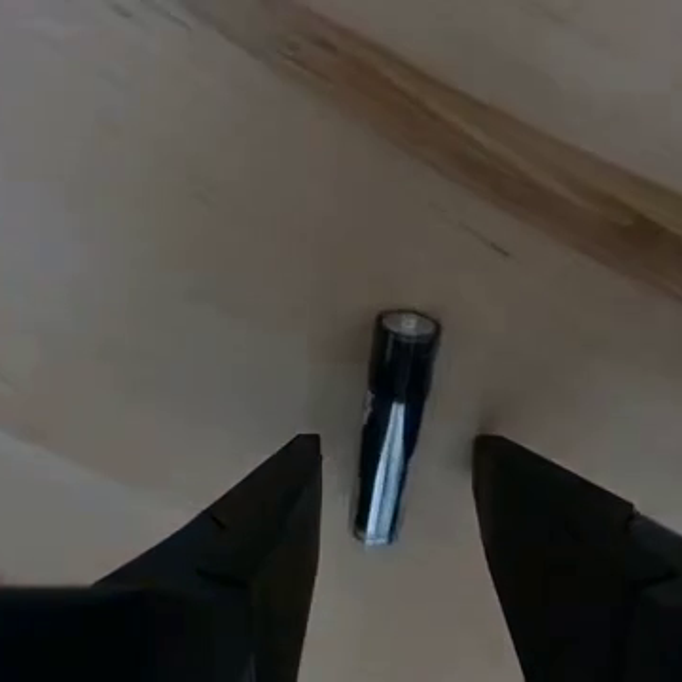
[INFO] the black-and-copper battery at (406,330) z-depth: 0.098m
